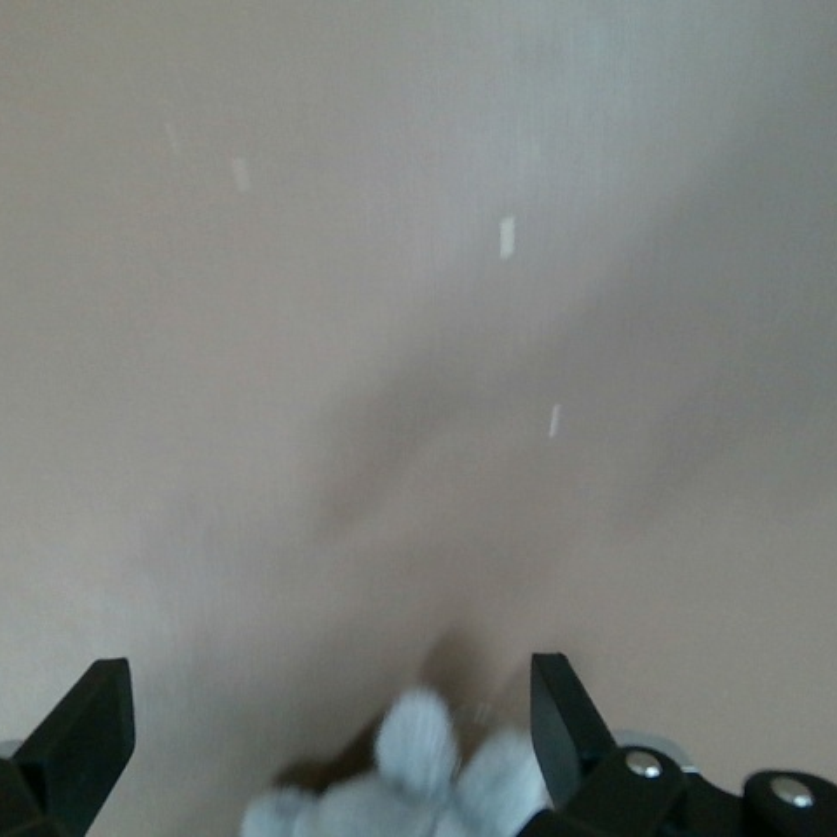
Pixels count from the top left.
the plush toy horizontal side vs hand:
Right.
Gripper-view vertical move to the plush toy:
Down.
